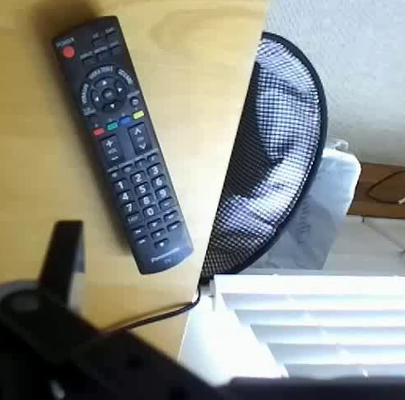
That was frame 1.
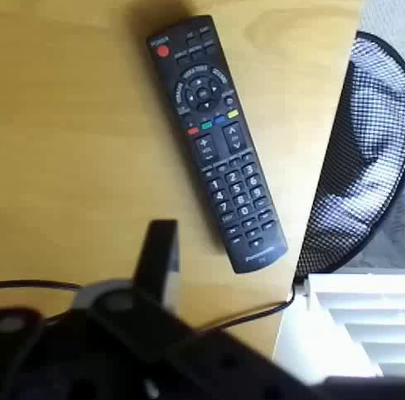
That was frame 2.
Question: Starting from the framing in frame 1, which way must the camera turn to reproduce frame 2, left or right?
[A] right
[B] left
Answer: [B] left

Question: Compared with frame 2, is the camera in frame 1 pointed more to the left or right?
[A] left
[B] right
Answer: [B] right

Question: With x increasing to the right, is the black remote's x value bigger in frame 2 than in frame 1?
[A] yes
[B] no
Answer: [A] yes

